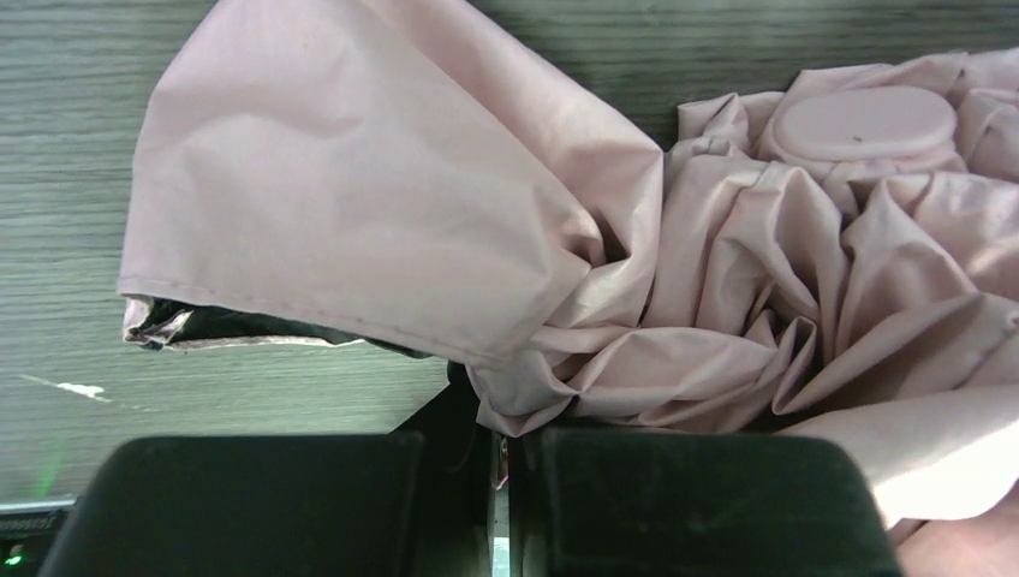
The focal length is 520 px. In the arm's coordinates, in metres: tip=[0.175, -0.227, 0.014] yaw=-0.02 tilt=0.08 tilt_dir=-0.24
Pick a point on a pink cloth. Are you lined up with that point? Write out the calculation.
Pink cloth: at (398, 192)
Spot straight below the gripper: (497, 343)
Error right in the image ~ -0.015 m
Error up in the image ~ 0.081 m
Image right, in the arm's axes = (cos(yaw), sin(yaw)) = (cos(-0.02), sin(-0.02)) = (1.000, -0.020)
Image up, in the arm's axes = (-sin(yaw), cos(yaw)) = (0.020, 1.000)
Move = error right * image right + error up * image up = -0.015 * (1.000, -0.020) + 0.081 * (0.020, 1.000) = (-0.013, 0.081) m
New position = tip + move = (0.175, -0.227) + (-0.013, 0.081) = (0.162, -0.146) m
Length of the move = sqrt((-0.013)**2 + 0.081**2) = 0.082 m
Lined up (within 0.02 m)? 0.082 >= 0.02, so no
